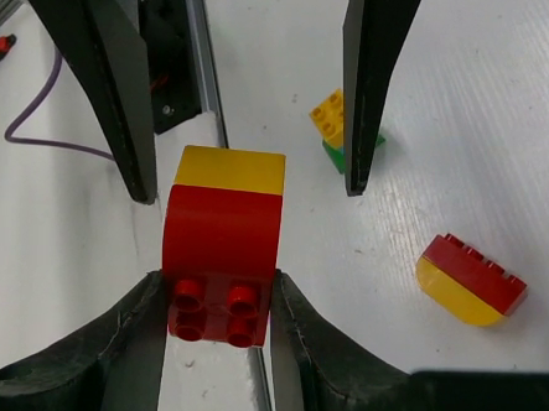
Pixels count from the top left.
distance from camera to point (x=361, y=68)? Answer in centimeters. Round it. roughly 13 centimeters
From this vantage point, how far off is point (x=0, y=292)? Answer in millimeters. roughly 696 millimeters
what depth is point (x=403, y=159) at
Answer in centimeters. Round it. roughly 40 centimeters
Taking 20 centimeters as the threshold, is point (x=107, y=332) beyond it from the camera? no
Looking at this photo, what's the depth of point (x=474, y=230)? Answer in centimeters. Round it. roughly 36 centimeters
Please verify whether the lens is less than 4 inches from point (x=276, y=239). no
